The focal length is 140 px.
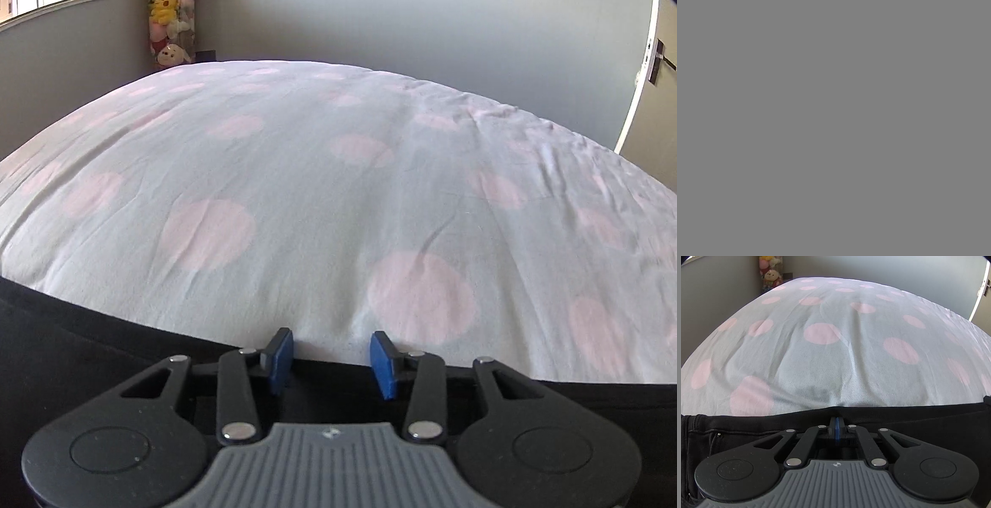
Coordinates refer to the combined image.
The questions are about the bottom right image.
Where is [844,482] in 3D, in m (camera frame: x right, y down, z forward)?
(0.003, 0.039, 0.047)

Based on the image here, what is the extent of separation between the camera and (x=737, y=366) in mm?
195

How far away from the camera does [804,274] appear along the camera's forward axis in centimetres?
129.0

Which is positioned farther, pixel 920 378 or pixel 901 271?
pixel 901 271

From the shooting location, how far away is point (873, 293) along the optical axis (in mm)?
483

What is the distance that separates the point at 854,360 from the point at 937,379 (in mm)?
151

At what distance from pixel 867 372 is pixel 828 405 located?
76mm

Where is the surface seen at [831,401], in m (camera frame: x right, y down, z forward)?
(-0.006, 0.020, 0.167)

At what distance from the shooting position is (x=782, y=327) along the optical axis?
0.268 meters

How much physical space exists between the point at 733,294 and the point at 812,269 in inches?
35.40

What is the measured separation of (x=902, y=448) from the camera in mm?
66

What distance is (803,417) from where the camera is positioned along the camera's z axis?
0.137 m

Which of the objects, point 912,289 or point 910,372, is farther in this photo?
point 912,289

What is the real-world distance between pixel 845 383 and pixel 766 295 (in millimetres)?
528

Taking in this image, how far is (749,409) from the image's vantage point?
152mm

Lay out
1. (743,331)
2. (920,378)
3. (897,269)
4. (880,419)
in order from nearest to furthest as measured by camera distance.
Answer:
(880,419)
(920,378)
(743,331)
(897,269)

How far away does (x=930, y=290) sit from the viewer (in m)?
1.077

